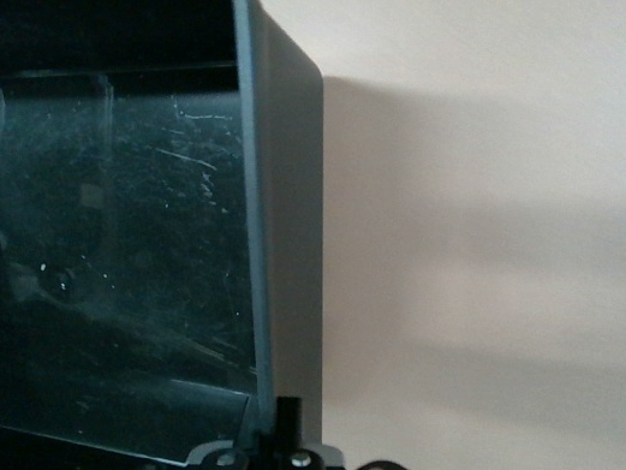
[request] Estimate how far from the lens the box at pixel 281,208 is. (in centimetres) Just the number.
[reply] 13.9
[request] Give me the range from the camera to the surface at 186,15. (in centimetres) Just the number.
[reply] 15.1
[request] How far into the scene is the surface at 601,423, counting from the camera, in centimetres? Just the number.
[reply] 23.9
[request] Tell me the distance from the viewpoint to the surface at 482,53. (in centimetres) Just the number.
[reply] 21.4
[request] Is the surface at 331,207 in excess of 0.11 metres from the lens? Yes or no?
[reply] yes
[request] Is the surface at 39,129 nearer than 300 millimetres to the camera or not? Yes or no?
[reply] yes
